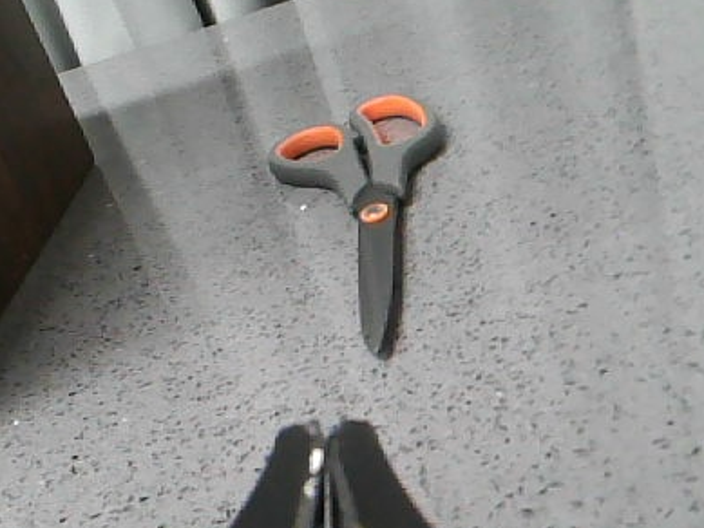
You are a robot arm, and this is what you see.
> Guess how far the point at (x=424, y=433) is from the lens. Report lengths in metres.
Its depth is about 0.235 metres.
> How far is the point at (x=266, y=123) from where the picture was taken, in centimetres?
Maybe 48.7 centimetres.
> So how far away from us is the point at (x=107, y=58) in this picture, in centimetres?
That's 74.8 centimetres.
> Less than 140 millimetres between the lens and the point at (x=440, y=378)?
No.
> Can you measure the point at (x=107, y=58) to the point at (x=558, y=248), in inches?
My estimate is 22.0 inches.
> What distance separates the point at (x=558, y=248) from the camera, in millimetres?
The camera is 294 millimetres from the point at (x=558, y=248).
